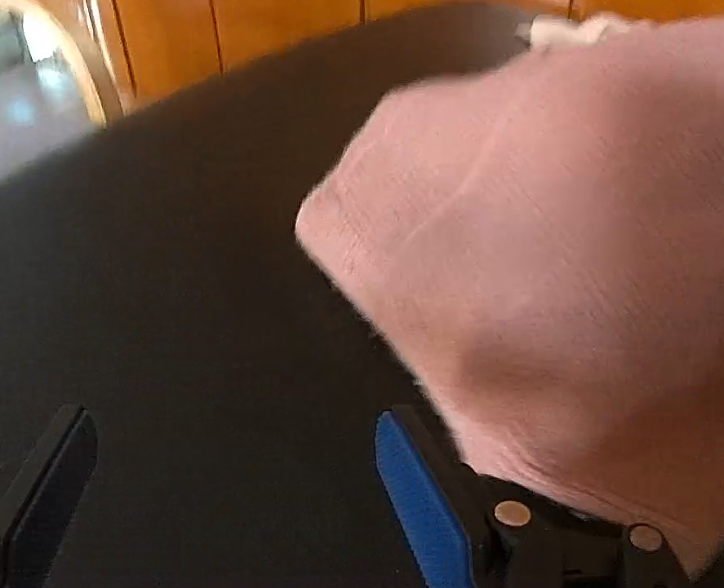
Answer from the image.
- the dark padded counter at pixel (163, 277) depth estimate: 8.7 in
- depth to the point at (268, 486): 6.3 in
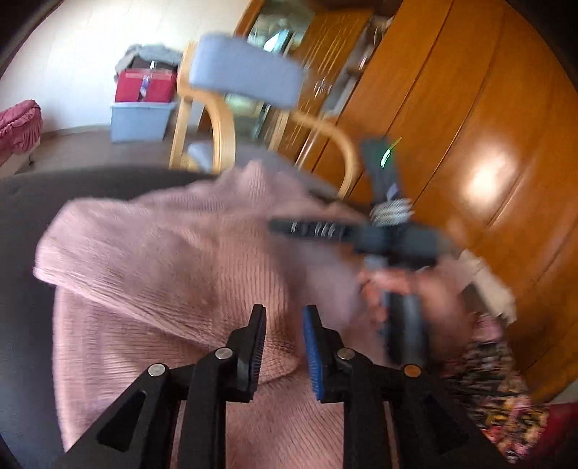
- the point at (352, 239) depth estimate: 6.7 in
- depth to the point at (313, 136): 60.5 in
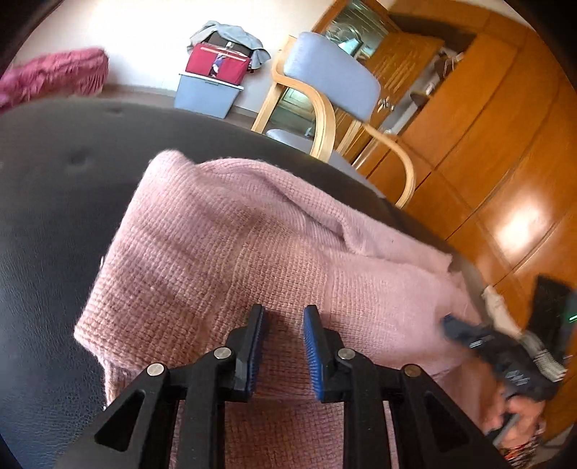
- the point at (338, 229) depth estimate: 8.3 in
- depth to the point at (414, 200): 47.0 in
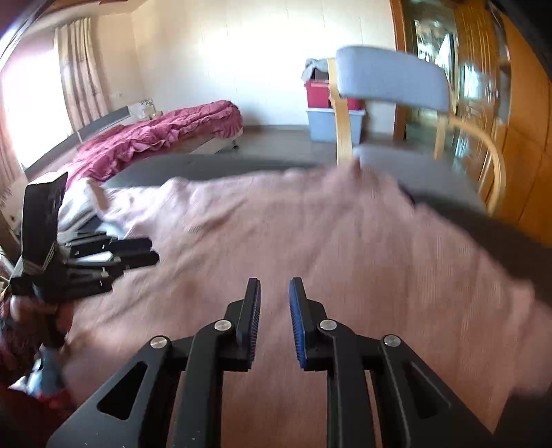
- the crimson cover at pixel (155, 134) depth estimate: 42.0 in
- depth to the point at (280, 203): 11.4 in
